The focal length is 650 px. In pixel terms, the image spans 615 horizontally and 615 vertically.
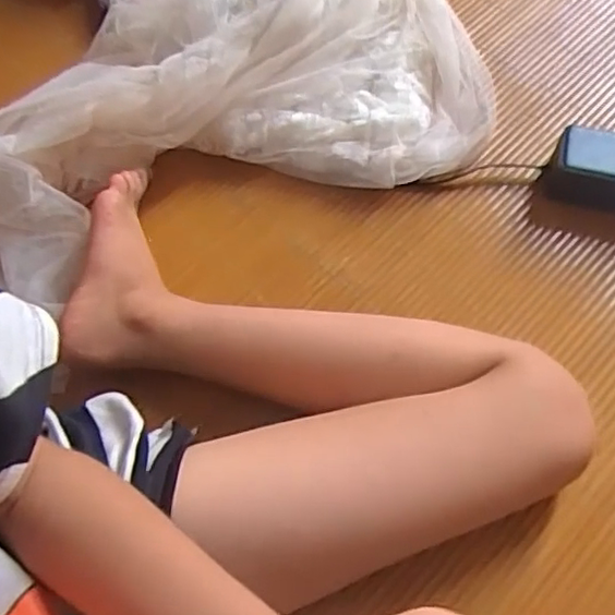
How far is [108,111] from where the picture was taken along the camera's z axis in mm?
576

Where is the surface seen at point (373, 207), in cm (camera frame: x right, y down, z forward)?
(6.1, -9.2, 59.5)

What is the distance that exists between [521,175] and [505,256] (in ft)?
0.289

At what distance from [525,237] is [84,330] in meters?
0.391

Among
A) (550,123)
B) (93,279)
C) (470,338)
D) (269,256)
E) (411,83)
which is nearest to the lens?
(470,338)

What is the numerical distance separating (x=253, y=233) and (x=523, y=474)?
30.9 centimetres

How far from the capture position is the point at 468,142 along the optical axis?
59.2 centimetres

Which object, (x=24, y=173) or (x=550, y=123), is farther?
(x=550, y=123)

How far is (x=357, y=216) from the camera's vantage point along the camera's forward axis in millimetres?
591

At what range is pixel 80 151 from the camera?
1.879ft

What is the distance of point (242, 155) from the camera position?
24.33 inches

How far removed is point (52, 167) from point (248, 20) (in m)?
0.223

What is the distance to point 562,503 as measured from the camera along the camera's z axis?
1.590 feet

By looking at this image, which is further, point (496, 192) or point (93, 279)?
point (496, 192)

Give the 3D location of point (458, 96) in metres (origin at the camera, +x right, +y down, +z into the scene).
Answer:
(0.150, -0.210, 0.636)

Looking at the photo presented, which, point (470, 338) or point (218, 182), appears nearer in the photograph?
point (470, 338)

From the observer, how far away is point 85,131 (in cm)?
56.4

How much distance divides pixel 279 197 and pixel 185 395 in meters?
0.205

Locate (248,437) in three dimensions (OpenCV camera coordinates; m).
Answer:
(-0.040, 0.087, 0.444)

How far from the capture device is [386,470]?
40.1cm

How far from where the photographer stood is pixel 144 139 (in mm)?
580

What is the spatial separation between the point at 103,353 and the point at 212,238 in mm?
152

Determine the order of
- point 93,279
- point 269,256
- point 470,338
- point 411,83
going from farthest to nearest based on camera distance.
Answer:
point 411,83, point 269,256, point 93,279, point 470,338
